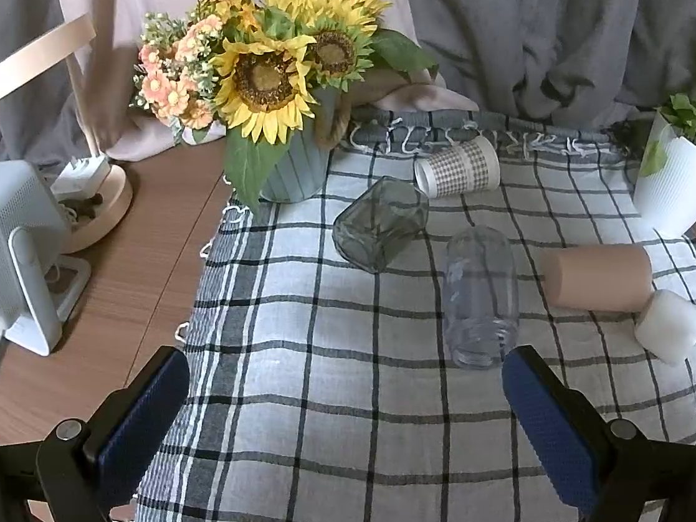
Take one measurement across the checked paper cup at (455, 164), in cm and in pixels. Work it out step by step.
True size ≈ 6.2 cm
Endpoints: (452, 144), (461, 193)
Apparent size = √((461 − 452)² + (193 − 144)²) = 50 px
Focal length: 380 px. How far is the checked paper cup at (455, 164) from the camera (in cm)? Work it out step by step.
Depth = focal length × true size / apparent size = 380 × 6.2 / 50 = 47.1 cm
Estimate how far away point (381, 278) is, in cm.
40.0
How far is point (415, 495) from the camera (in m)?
0.248
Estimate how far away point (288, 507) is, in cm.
24.4
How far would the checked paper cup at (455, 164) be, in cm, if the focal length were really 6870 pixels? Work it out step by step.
Depth = focal length × true size / apparent size = 6870 × 6.2 / 50 = 851.9 cm
